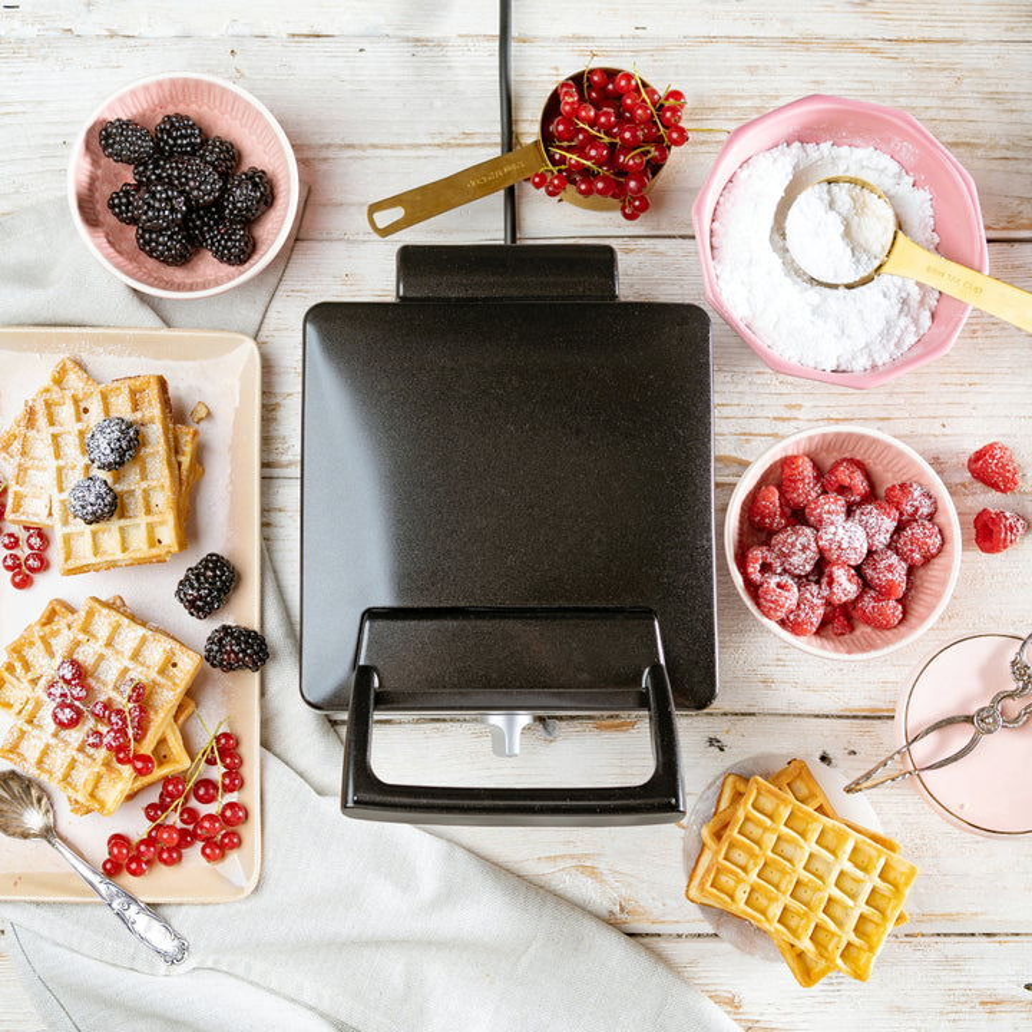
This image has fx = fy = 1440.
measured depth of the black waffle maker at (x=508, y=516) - 72.8 centimetres
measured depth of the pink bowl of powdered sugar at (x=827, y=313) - 76.7 centimetres
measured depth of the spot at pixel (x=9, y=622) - 80.9 centimetres
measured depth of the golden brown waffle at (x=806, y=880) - 75.7 centimetres
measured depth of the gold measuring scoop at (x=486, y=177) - 78.3 centimetres
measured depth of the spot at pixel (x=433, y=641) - 71.2 centimetres
